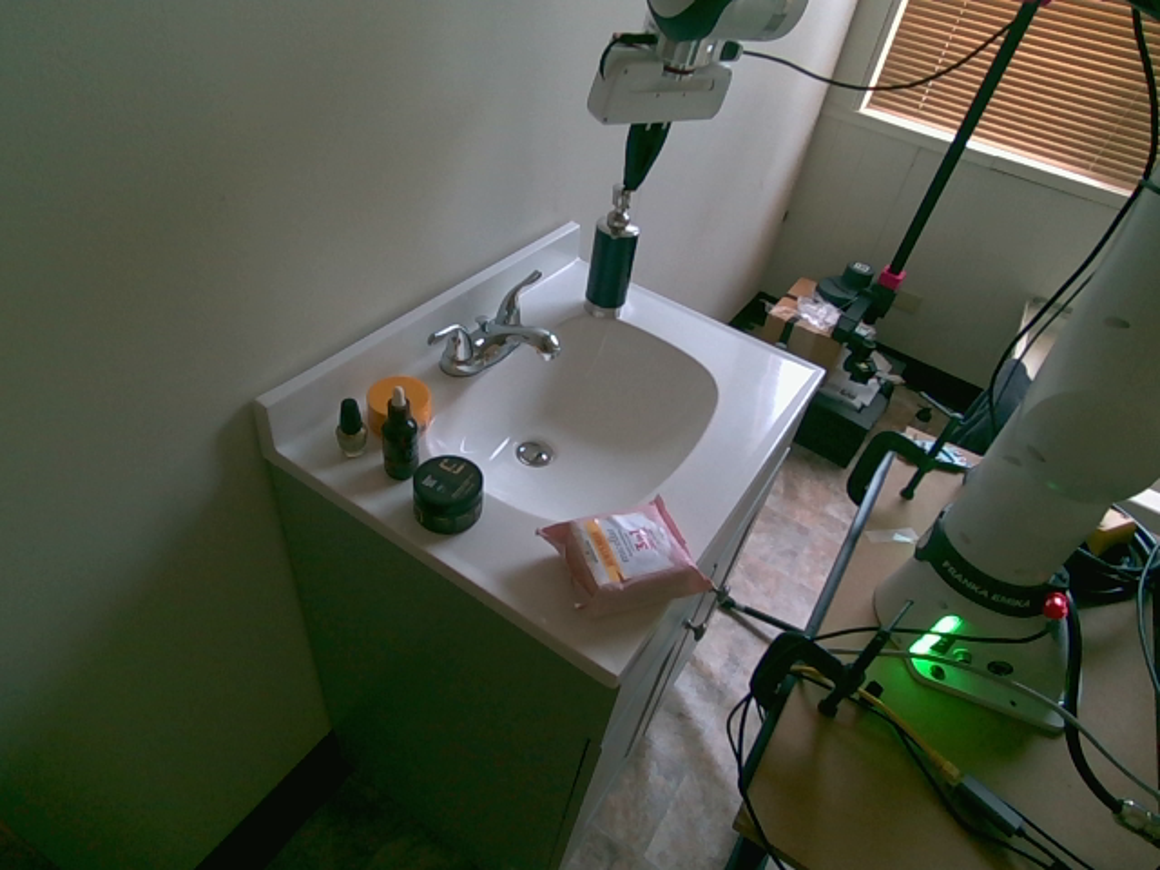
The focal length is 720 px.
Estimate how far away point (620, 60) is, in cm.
80.3
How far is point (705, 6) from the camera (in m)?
0.662
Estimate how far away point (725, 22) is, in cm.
69.3
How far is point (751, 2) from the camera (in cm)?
69.0
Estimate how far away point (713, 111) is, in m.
0.935
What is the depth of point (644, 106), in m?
0.861
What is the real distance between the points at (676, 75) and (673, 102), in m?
0.044
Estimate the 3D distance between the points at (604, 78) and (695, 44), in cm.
10.8
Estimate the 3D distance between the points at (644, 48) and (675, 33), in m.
0.133
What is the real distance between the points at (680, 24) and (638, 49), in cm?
14.3
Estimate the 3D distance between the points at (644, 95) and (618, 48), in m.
0.066
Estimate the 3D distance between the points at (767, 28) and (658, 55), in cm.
13.6
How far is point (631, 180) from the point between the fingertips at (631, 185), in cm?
1.7
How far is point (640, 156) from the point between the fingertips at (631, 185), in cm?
5.0
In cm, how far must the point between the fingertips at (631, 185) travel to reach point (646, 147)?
6.1
